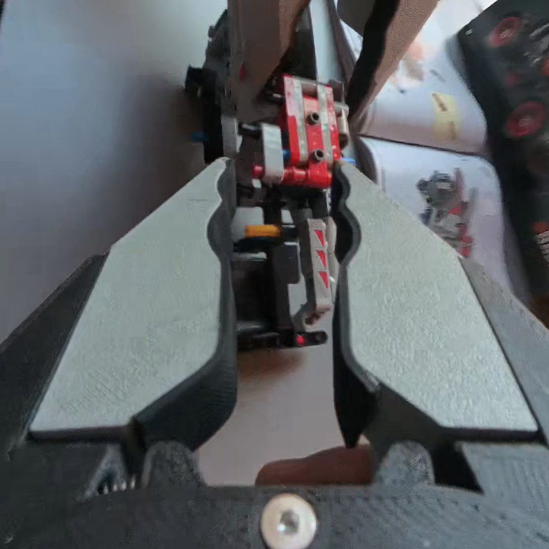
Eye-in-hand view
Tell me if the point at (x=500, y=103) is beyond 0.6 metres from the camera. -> No.
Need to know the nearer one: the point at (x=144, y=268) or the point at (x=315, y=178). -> point at (x=144, y=268)
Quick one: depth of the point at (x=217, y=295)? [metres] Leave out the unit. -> 0.087
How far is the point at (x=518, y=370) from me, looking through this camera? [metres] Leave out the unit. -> 0.074
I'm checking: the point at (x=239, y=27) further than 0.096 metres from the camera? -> Yes.
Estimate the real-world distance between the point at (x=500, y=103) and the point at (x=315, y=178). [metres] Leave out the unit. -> 0.295
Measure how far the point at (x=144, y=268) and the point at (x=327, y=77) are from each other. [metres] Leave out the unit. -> 0.275
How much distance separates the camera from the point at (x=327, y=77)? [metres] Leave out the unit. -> 0.317
